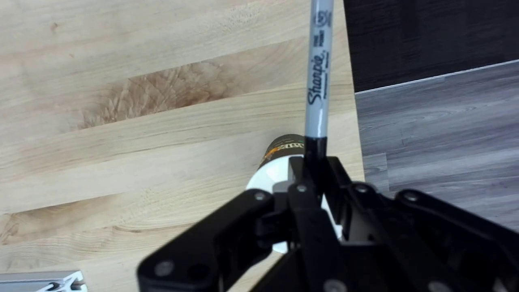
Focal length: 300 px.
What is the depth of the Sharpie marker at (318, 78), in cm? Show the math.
Actual span ≈ 1.1 cm
Endpoints: (307, 78), (329, 79)
Apparent span = √((329 - 307)² + (79 - 78)²) = 22 px
Distance = focal length · actual span / apparent span = 300 · 1.1 / 22 = 15.0 cm
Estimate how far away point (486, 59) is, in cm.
108.6
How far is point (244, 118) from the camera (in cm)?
32.5
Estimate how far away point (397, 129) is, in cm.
119.1
